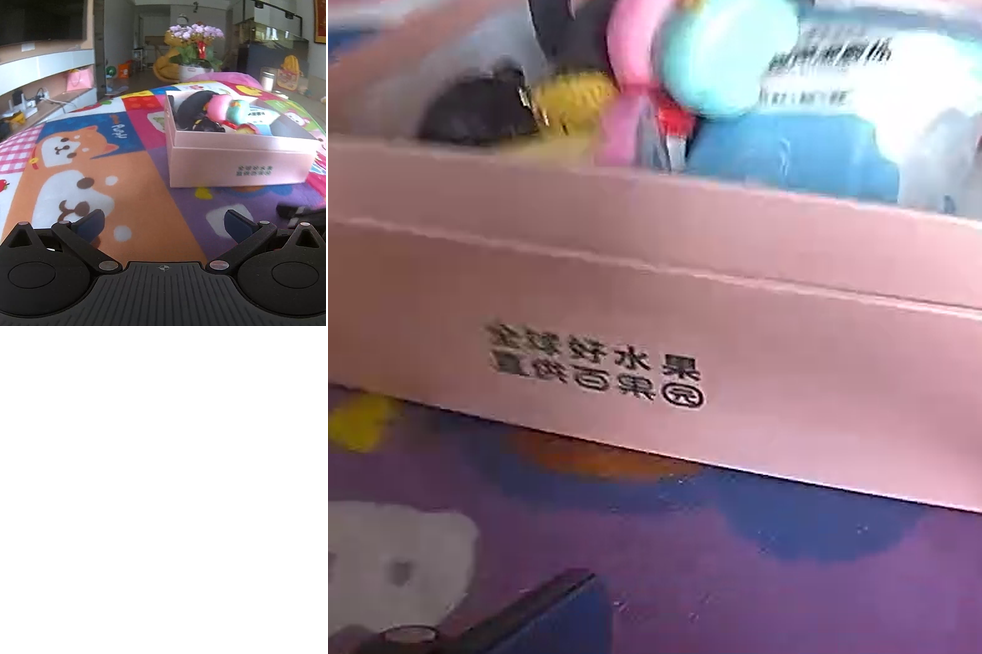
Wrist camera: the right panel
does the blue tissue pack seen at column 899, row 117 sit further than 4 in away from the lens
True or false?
True
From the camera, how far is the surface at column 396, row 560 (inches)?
Roughly 7.5 in
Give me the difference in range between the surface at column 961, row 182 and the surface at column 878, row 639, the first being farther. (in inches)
Roughly 2.7 in
